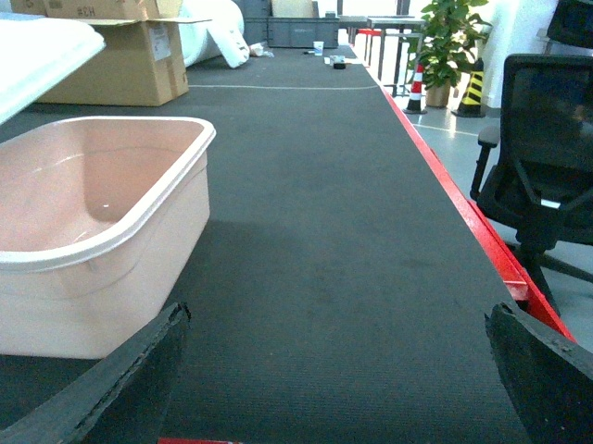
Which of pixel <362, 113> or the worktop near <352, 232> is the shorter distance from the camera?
Between pixel <362, 113> and the worktop near <352, 232>, the lens is nearest to the worktop near <352, 232>.
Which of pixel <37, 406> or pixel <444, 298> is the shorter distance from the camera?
Pixel <37, 406> and pixel <444, 298> differ in depth, and the closer of them is pixel <37, 406>.
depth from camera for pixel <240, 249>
The depth of pixel <240, 249> is 50.6 cm.
